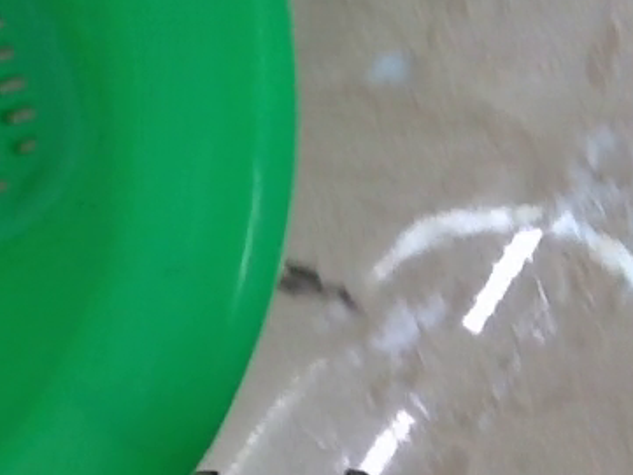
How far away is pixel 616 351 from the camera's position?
172 mm

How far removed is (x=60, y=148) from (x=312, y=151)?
5.5cm

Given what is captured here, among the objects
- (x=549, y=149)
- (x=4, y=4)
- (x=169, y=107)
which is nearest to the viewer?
(x=169, y=107)

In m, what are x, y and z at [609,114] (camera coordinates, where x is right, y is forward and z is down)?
(0.067, 0.163, -0.028)

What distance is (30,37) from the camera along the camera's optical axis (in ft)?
0.470

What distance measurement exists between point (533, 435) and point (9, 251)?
132 millimetres

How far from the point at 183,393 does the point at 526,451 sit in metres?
0.122

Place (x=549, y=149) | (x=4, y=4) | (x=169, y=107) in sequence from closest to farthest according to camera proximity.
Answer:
(x=169, y=107)
(x=4, y=4)
(x=549, y=149)

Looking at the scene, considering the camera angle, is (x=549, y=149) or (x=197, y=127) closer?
(x=197, y=127)

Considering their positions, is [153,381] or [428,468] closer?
[153,381]

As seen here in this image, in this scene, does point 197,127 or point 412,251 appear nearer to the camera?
point 197,127

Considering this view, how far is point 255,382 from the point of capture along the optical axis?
0.538ft

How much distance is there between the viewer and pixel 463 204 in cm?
16.3

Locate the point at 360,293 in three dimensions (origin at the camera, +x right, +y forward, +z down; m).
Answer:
(0.010, 0.163, 0.013)

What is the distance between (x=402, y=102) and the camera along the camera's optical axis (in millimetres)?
158

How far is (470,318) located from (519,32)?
0.216 feet

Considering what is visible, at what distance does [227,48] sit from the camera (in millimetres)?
75

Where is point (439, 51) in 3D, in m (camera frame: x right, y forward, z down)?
(0.027, 0.157, -0.041)

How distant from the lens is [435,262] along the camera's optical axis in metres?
0.164

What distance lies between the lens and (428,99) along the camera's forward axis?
6.23 inches

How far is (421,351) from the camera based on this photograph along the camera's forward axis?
0.548 feet

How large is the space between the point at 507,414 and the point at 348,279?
53 mm
